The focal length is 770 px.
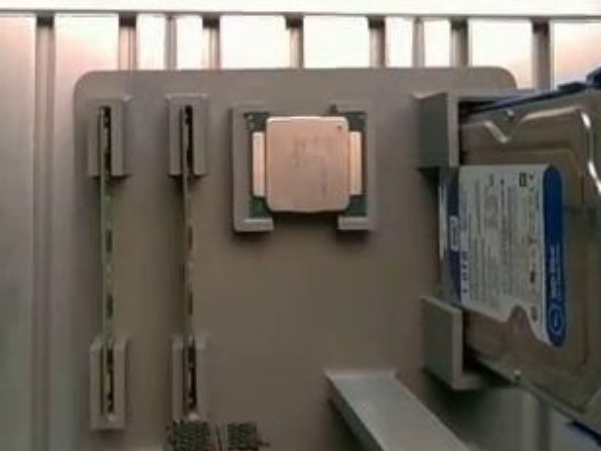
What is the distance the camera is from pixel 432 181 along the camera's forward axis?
373 mm

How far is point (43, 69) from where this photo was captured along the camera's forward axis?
35.1 cm

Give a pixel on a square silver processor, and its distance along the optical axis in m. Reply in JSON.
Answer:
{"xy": [306, 160], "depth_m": 0.348}

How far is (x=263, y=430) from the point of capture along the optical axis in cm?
36.6

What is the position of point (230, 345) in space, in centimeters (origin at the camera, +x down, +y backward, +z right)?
(5.5, -36.1, -3.3)

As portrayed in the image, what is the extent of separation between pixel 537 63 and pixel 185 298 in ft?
0.673

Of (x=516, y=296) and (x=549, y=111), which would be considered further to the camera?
(x=516, y=296)

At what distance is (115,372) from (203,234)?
2.89 inches

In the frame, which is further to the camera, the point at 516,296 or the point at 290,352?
the point at 290,352

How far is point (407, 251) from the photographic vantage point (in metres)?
0.373

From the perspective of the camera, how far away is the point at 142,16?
0.355 metres

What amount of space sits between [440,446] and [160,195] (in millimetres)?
159

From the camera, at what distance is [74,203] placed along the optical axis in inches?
13.89

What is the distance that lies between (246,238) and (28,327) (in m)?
0.112

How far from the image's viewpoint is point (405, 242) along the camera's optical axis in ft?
1.221

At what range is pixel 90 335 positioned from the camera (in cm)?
35.7

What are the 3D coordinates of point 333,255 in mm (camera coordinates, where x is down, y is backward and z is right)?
(13, -367, 14)

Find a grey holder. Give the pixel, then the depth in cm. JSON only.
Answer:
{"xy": [306, 345], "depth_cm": 36.8}

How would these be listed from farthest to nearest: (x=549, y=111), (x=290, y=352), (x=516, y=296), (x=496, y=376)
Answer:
(x=290, y=352) > (x=496, y=376) > (x=516, y=296) > (x=549, y=111)

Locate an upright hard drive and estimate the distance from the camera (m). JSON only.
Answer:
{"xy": [541, 269], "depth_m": 0.273}
